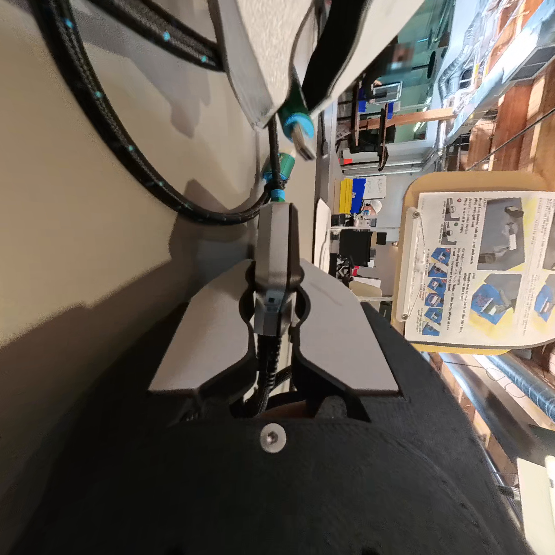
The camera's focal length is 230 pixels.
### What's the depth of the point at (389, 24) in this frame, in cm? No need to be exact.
Roughly 7 centimetres.

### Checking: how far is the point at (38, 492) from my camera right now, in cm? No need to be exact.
Depth: 6 centimetres.

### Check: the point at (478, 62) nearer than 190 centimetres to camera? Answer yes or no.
No

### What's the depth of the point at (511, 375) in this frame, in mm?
Somewhere near 2715 millimetres.

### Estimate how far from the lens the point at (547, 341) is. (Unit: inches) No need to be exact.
It's about 19 inches away.

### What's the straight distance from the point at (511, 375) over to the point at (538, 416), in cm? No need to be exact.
Around 46 centimetres.

